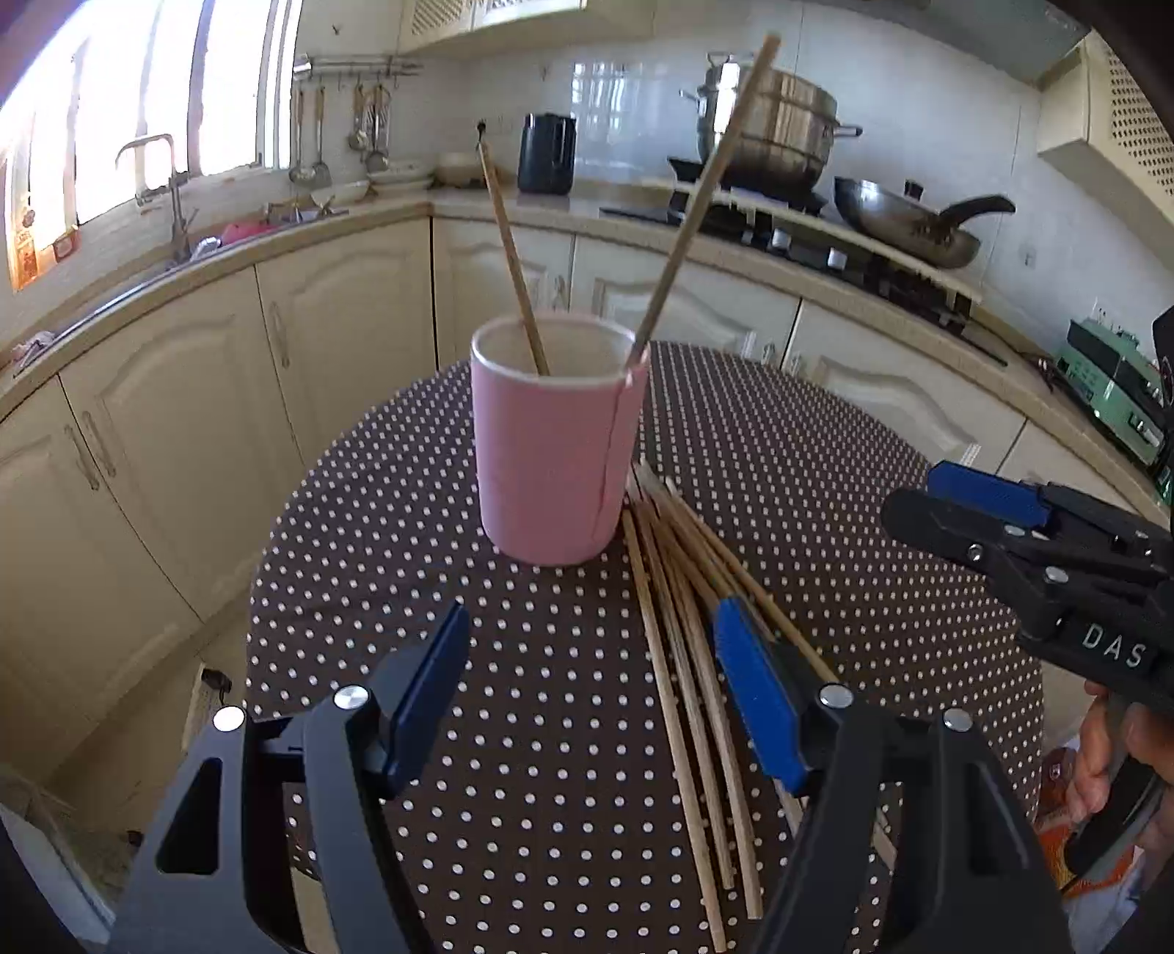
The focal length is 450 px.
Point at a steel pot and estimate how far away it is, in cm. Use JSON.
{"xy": [792, 127], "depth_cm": 56.7}
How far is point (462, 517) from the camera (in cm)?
26.0
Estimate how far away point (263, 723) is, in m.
0.063
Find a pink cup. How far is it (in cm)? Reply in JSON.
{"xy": [556, 439], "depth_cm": 18.7}
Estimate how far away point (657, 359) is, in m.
0.447
